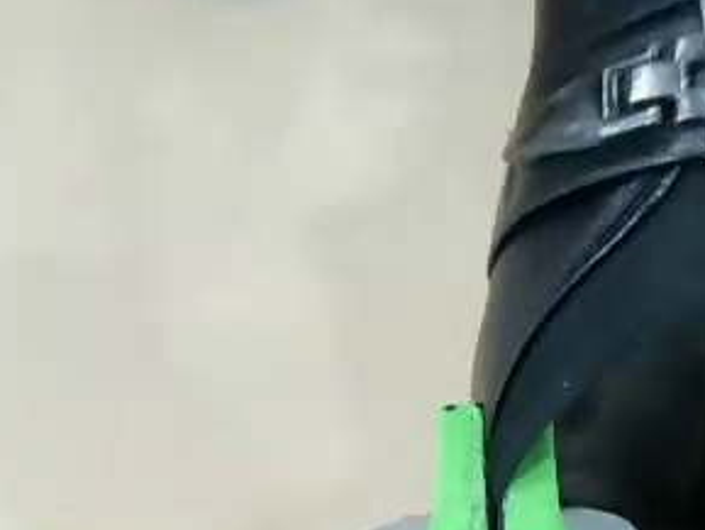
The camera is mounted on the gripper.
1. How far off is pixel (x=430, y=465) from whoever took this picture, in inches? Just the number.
17.3
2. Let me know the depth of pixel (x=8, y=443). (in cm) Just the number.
46.0
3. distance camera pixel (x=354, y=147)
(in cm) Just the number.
40.8
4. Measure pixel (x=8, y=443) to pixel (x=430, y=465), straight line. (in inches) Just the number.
9.1
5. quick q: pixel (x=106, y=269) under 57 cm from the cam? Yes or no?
yes
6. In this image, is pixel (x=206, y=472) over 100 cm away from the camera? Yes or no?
no
